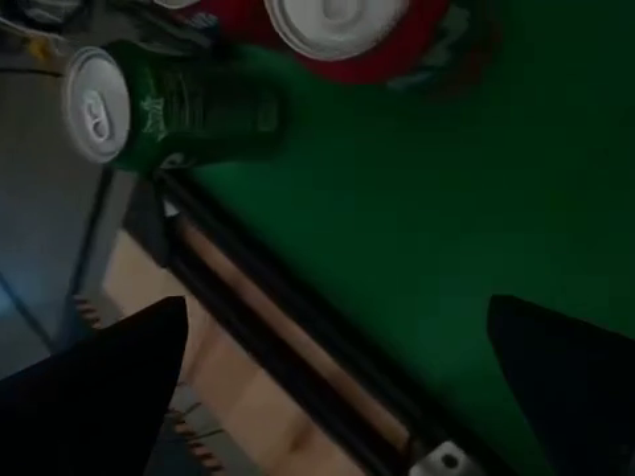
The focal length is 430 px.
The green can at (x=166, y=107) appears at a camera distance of 20.5 cm.
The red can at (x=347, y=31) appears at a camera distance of 13.2 cm.
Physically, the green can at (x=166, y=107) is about 13.4 cm in length.
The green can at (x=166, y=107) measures 5.7 cm across.
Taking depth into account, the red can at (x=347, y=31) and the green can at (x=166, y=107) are 10.7 cm apart.
